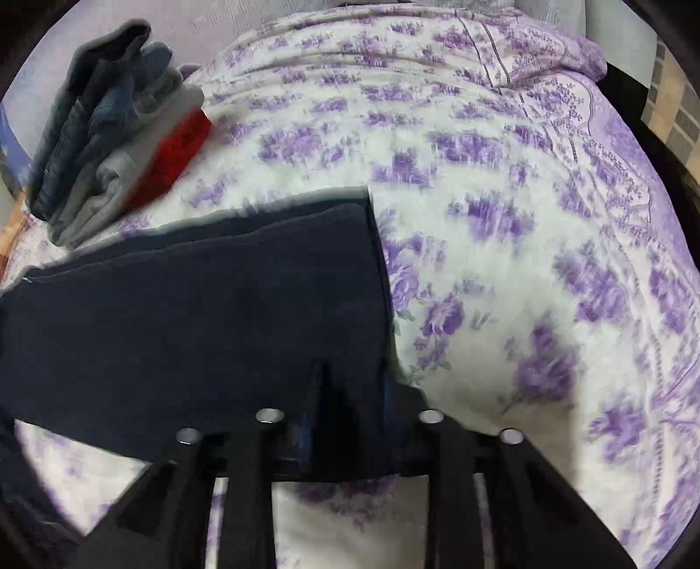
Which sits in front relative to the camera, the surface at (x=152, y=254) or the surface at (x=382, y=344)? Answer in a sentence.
Out of the surface at (x=152, y=254) and the surface at (x=382, y=344), closest to the camera is the surface at (x=382, y=344).

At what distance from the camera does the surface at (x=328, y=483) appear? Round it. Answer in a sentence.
Looking through the camera, the surface at (x=328, y=483) is about 10 cm away.

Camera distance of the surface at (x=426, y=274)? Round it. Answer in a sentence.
In this image, the depth of the surface at (x=426, y=274) is roughly 15 cm.

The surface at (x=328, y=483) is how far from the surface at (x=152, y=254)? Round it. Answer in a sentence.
The straight-line distance between the surface at (x=152, y=254) and the surface at (x=328, y=483) is 20 cm.

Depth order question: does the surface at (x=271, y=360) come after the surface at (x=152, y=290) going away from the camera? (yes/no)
no

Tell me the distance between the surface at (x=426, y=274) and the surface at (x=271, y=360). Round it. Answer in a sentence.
The estimated distance from the surface at (x=271, y=360) to the surface at (x=426, y=274) is 9 cm.

